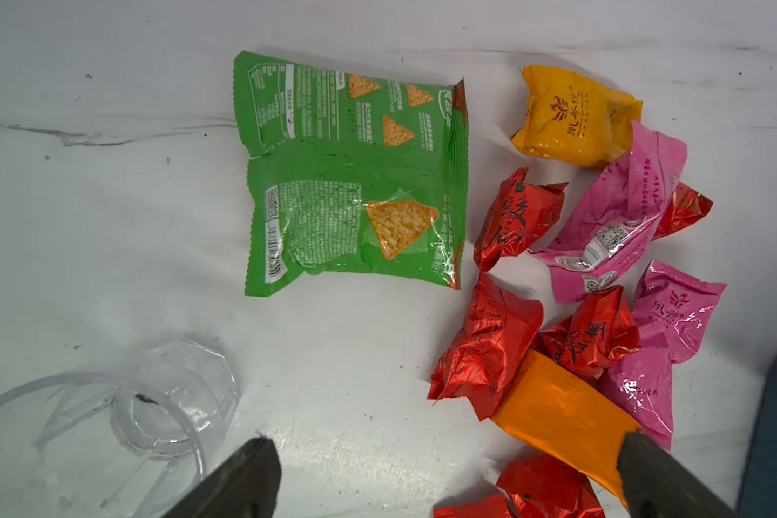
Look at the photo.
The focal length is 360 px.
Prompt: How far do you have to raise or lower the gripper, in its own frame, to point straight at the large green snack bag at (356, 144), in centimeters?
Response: up: 4.2

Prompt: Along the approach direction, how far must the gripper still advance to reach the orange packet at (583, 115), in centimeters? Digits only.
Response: 19.7

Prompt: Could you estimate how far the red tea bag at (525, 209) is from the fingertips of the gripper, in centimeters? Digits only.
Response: 16.0

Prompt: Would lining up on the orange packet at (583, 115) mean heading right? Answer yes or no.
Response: yes

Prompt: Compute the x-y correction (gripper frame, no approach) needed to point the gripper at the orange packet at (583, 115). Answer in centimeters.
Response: right: 10.5, up: 4.8

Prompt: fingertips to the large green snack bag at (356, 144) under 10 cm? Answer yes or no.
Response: no

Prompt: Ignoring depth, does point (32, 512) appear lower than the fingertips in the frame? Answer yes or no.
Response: yes

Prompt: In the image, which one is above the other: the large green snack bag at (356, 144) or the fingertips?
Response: the large green snack bag at (356, 144)

